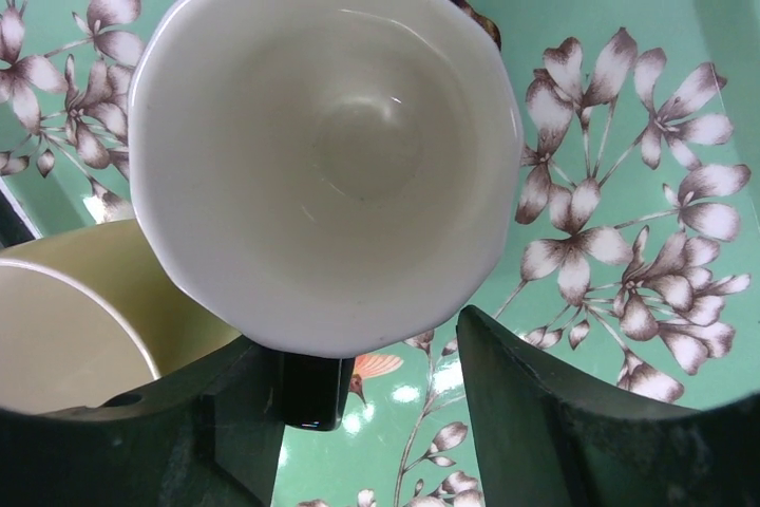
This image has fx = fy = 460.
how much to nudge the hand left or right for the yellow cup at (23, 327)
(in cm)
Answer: Left 12.4 cm
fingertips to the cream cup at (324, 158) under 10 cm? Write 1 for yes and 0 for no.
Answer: 1
